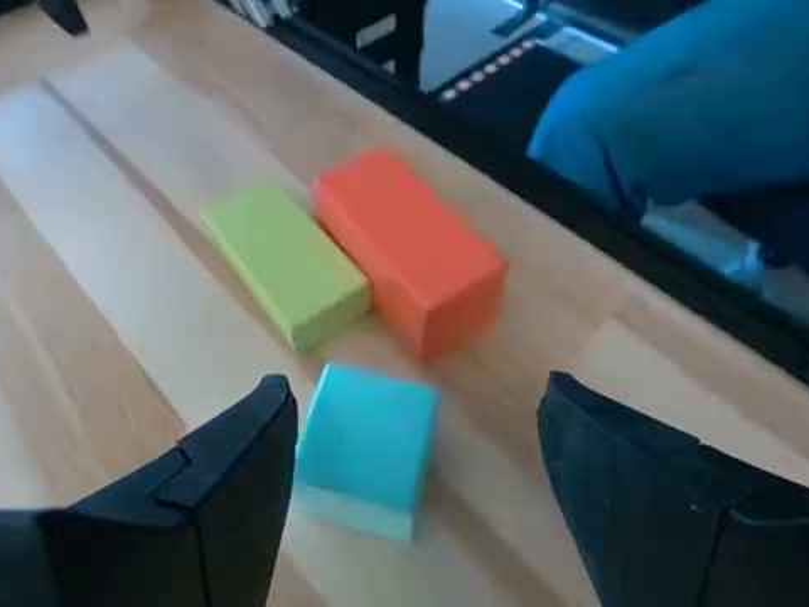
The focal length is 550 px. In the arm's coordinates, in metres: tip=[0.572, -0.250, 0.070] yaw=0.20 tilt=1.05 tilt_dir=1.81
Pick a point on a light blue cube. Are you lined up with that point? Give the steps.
Light blue cube: pixel (364, 447)
Where the gripper would land, going straight down: (416, 445)
Gap right in the image ≈ -0.012 m
Gap up in the image ≈ -0.001 m
Image right, in the arm's axes = (cos(yaw), sin(yaw)) = (cos(0.20), sin(0.20)) = (0.980, 0.199)
Image up, in the arm's axes = (-sin(yaw), cos(yaw)) = (-0.199, 0.980)
Move = gap right × image right + gap up × image up = -0.012 × (0.980, 0.199) + (-0.001) × (-0.199, 0.980) = (-0.012, -0.003) m
Goal = tip + move = (0.572, -0.250) + (-0.012, -0.003) = (0.560, -0.253) m
Distance to move = √((-0.012)² + (-0.003)²) = 0.012 m
Lined up (within 0.02 m)? 0.012 < 0.02, so yes
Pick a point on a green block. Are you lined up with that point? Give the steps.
Green block: pixel (283, 263)
Where the gripper would land, going straight down: (416, 445)
Gap right in the image ≈ -0.039 m
Gap up in the image ≈ 0.066 m
Image right, in the arm's axes = (cos(yaw), sin(yaw)) = (cos(0.20), sin(0.20)) = (0.980, 0.199)
Image up, in the arm's axes = (-sin(yaw), cos(yaw)) = (-0.199, 0.980)
Move = gap right × image right + gap up × image up = -0.039 × (0.980, 0.199) + 0.066 × (-0.199, 0.980) = (-0.051, 0.057) m
Goal = tip + move = (0.572, -0.250) + (-0.051, 0.057) = (0.521, -0.193) m
Distance to move = √((-0.051)² + 0.057²) = 0.076 m
Lined up (within 0.02 m)? 0.076 ≥ 0.02, so no
